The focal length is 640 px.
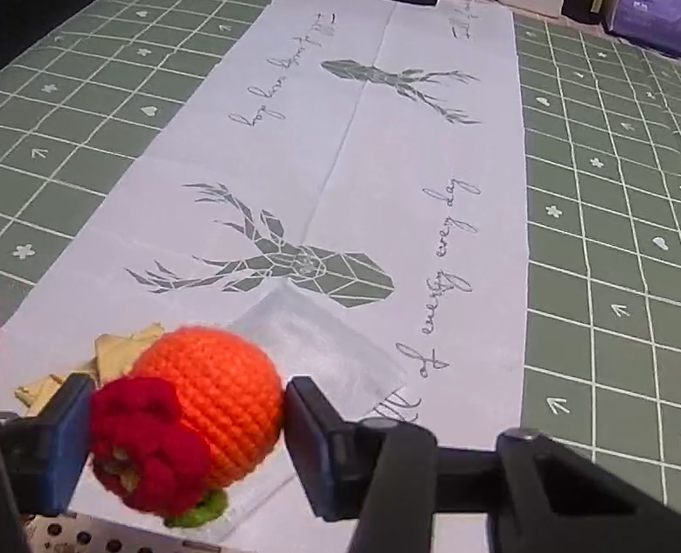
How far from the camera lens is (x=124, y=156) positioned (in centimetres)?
47.6

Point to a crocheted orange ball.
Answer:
(211, 390)

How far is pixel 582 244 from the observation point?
48.5 centimetres

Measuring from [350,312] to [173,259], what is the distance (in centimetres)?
11.6

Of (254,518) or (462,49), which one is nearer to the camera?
(254,518)

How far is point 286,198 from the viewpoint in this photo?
467 mm

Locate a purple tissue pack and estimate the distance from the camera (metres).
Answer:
[658,1], 0.791 metres

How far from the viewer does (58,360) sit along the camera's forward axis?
13.27 inches

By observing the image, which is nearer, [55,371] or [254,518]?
[254,518]

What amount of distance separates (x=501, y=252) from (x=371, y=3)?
452 mm

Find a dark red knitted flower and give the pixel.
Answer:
(146, 446)

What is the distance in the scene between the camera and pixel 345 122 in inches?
21.77

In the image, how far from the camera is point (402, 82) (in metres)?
0.621

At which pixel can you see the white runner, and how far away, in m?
(377, 136), 0.544 m

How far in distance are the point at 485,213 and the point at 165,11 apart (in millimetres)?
436

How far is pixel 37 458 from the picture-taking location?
9.4cm

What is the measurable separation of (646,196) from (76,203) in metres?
0.482

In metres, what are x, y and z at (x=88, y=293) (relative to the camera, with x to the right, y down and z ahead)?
(-0.151, 0.011, 0.376)

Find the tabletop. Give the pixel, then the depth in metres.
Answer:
(641,188), 0.558 metres

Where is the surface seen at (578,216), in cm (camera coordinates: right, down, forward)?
(19.6, -4.5, 51.2)

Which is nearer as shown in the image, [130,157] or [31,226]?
[31,226]

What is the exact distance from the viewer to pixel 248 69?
23.59 inches
